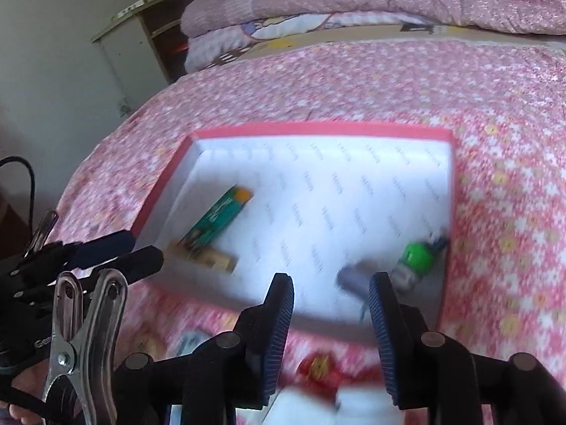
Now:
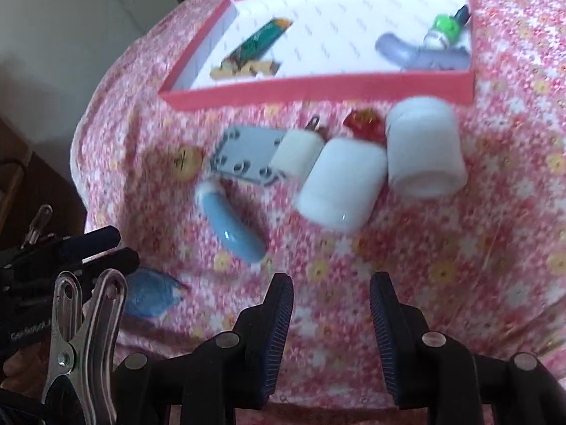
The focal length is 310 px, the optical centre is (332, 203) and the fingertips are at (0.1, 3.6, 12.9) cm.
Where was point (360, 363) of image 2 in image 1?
out of view
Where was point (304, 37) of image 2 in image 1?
[265, 225]
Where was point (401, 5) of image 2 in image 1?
[375, 192]
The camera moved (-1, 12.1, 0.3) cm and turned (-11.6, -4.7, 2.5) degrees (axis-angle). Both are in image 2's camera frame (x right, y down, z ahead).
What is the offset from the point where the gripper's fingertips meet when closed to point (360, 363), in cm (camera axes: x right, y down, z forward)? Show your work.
Same point in image 1: out of view, so can't triangulate
Estimated depth ≈ 13.8 cm
Right of the camera ≈ 1.4 cm
Down from the camera ≈ 8.0 cm
From the fingertips = (right, down, depth) - fingertips = (1.4, 8.0, 13.8) - (0.1, 3.6, 12.9) = (1.3, 4.4, 0.9) cm
Between the fingers? no
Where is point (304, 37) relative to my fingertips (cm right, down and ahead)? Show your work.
Same point in image 1: (265, 225)
Lens distortion: too large to triangulate
Estimated depth ≈ 25.8 cm
Right of the camera ≈ -2.6 cm
Down from the camera ≈ -15.4 cm
From the fingertips = (right, down, depth) - fingertips = (-2.6, -15.4, 25.8) - (0.1, 3.6, 12.9) = (-2.7, -19.0, 12.9) cm
Between the fingers? no
